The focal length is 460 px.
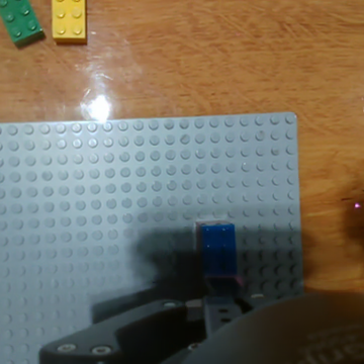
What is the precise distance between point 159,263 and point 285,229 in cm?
7.0

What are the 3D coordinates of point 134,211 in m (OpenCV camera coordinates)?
(-0.024, 0.016, 0.237)

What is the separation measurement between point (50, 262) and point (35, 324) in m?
0.032

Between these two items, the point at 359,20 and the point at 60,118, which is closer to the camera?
the point at 60,118

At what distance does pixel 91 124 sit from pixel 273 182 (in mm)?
100

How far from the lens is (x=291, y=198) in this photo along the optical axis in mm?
247

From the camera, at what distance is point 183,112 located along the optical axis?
241 millimetres

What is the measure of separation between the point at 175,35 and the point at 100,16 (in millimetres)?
40

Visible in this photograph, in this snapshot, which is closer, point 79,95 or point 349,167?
point 79,95

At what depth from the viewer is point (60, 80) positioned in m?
0.232

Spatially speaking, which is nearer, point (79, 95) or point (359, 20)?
point (79, 95)

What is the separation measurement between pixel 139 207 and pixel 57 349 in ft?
0.458

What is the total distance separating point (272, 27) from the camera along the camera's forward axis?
0.812 ft

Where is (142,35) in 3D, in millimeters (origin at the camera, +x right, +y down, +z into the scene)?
(-21, -76, 238)

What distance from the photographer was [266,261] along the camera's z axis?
9.72 inches

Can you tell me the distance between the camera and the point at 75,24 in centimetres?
22.3

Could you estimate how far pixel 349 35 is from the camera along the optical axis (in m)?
0.253

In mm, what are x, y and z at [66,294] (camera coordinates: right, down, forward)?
(-60, 58, 232)

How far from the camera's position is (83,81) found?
234 millimetres

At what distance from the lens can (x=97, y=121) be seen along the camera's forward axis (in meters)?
0.234
